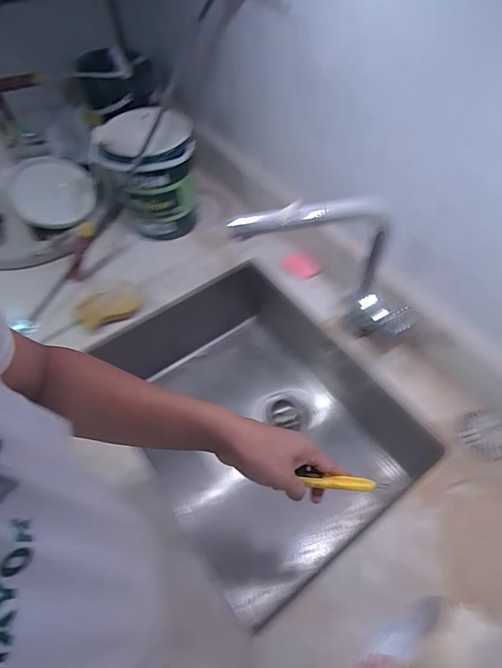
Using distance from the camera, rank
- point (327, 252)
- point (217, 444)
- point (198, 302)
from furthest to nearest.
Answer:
point (198, 302) → point (327, 252) → point (217, 444)

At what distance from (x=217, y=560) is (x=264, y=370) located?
1.411 ft

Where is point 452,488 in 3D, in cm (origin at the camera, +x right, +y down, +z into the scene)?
(31.0, 23.8, 62.3)

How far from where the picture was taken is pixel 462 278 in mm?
685

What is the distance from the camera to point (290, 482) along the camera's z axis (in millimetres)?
437

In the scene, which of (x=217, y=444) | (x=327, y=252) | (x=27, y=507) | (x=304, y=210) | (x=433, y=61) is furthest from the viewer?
(x=327, y=252)

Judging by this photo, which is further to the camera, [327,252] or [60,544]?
[327,252]

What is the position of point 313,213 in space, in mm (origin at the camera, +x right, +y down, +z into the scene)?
(86, -165, 554)

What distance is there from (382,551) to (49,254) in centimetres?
85.7

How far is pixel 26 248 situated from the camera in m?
0.89

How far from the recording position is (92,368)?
1.456ft

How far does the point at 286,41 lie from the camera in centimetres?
79.7

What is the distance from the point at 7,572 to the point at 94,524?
0.08 metres

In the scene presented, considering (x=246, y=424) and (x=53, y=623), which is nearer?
(x=53, y=623)

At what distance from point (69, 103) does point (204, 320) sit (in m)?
0.67

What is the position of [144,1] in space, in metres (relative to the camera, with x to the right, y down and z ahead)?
(-0.277, -0.869, 1.057)

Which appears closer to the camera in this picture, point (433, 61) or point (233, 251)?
point (433, 61)

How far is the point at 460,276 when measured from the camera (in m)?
0.69

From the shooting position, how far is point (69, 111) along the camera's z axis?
1.06 meters

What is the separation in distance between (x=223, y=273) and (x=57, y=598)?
0.69 m

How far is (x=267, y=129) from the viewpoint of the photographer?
0.99 m

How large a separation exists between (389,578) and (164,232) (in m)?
0.78

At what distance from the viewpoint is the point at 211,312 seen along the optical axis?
102.2 centimetres
